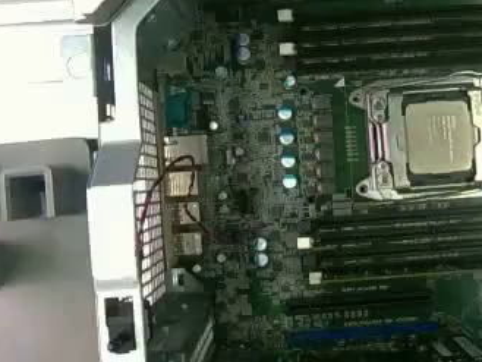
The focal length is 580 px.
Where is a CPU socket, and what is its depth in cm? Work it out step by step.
Pixel: (435, 129)
Opposite edges: (430, 79), (436, 193)
Size in pixels = sqrt((436 - 430)**2 + (193 - 79)**2) = 114 px
True size ~ 7.0 cm
Distance = focal length * true size / size in pixels = 580 * 7.0 / 114 = 35.6 cm
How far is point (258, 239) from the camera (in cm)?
34.8
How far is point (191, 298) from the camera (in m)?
0.34
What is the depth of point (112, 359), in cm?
20.3
